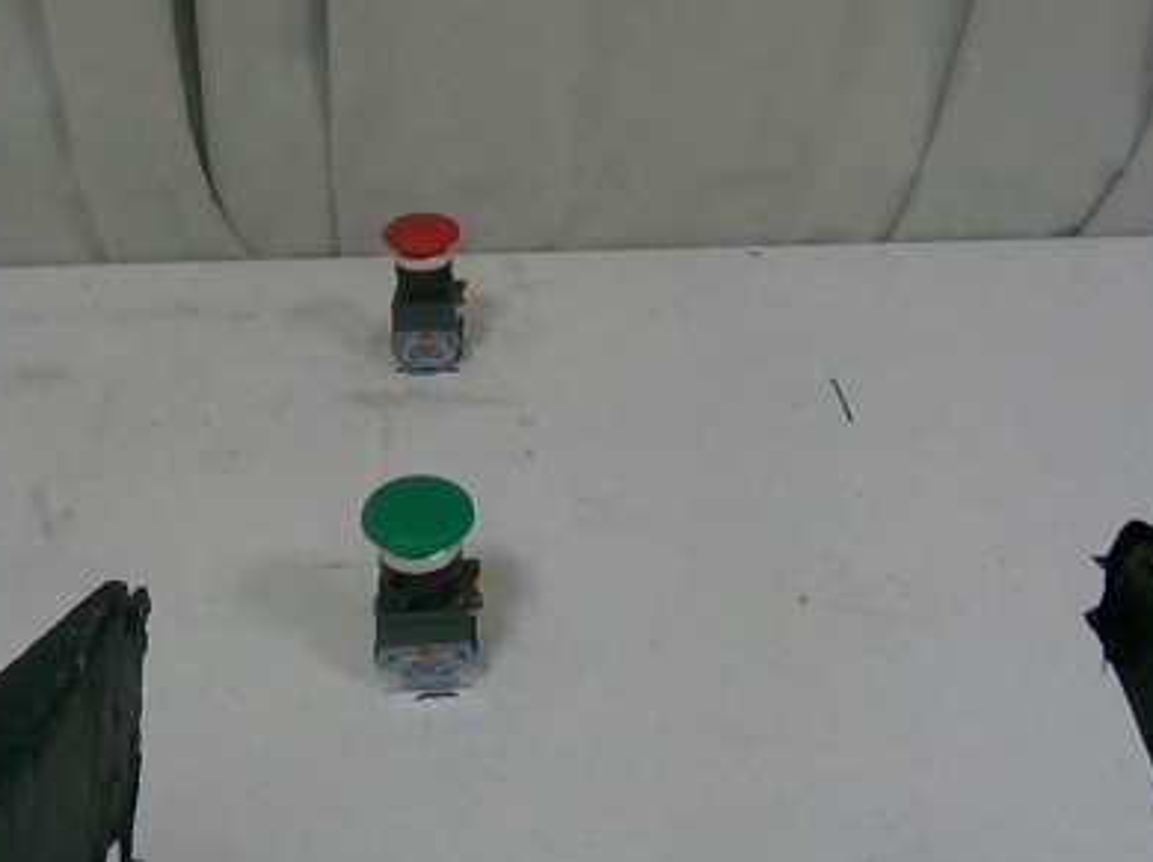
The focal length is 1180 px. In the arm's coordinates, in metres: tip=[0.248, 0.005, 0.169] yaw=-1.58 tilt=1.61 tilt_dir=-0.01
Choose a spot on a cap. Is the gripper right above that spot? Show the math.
Cap: at (419, 516)
Spot straight below the gripper: below the picture
Gap right in the picture ≈ -0.036 m
Gap up in the picture ≈ 0.247 m
Picture right, in the arm's axes = (cos(yaw), sin(yaw)) = (cos(-1.58), sin(-1.58)) = (-0.009, -1.000)
Picture up, in the arm's axes = (-sin(yaw), cos(yaw)) = (1.000, -0.009)
Move = gap right × picture right + gap up × picture up = -0.036 × (-0.009, -1.000) + 0.247 × (1.000, -0.009) = (0.247, 0.034) m
Target = tip + move = (0.248, 0.005) + (0.247, 0.034) = (0.495, 0.039) m
Length of the move = √(0.247² + 0.034²) = 0.249 m
Lined up (within 0.02 m)? 0.249 ≥ 0.02, so no
